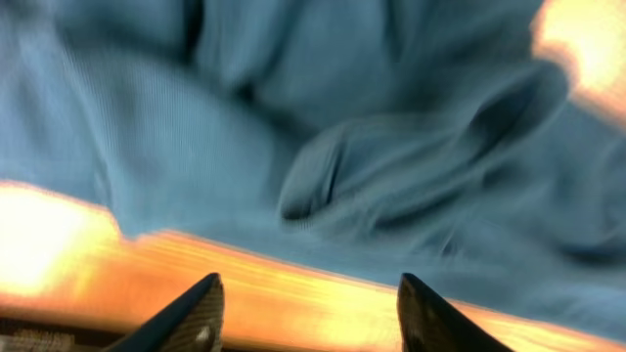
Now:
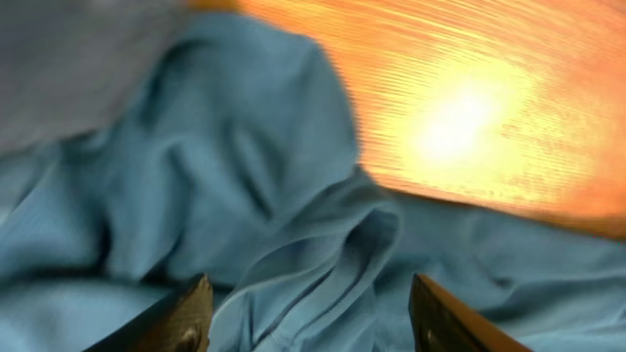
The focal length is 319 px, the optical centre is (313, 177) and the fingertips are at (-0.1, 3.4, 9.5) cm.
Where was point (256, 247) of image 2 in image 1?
[365, 92]
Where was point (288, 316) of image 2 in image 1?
[378, 181]
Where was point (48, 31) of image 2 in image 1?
out of view
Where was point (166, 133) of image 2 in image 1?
out of view
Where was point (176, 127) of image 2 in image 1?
out of view
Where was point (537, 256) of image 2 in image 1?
out of view
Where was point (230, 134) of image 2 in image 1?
out of view
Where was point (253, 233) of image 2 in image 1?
[372, 72]
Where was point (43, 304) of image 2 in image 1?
[122, 74]
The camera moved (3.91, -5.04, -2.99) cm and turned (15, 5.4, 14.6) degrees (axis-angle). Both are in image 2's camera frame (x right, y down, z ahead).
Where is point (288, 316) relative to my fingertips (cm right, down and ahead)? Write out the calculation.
Same point in image 1: (378, 181)
Lens distortion: small
Corrected for the turn = (378, 181) rotated by (-15, -5.4, -14.6) degrees = (359, 252)
Shift in x = 359 - 288 = 71 px
Pixels from centre = 359 - 313 = 46 px
Depth = (focal length * move right - pixels from centre * move ahead) / shift = (319 * 3.91 - 46 * (-2.99)) / 71 = (1247.29 - (-137.54)) / 71 = 1384.83 / 71 = 19.5 cm
Right of the camera = (x - centre x) * depth / focal length = (288 - 313) * 19.5 / 319 = -1.5 cm
Down from the camera = (y - centre y) * depth / focal length = (316 - 177) * 19.5 / 319 = 8.5 cm
Offset = (right, down, depth) - fingertips = (-1.5, 8.5, 19.5) - (-0.1, 3.4, 9.5) = (-1.4, 5.1, 10.0) cm
Is that point where the fingertips would close? no
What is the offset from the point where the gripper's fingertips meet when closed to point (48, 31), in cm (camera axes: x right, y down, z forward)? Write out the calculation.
Same point in image 1: out of view, so can't triangulate
Estimated depth: about 13.3 cm
Right of the camera: about -11.2 cm
Down from the camera: about -6.2 cm
Offset = (right, down, depth) - fingertips = (-11.2, -6.2, 13.3) - (-0.1, 3.4, 9.5) = (-11.1, -9.6, 3.8) cm
Is that point where the fingertips would close? no
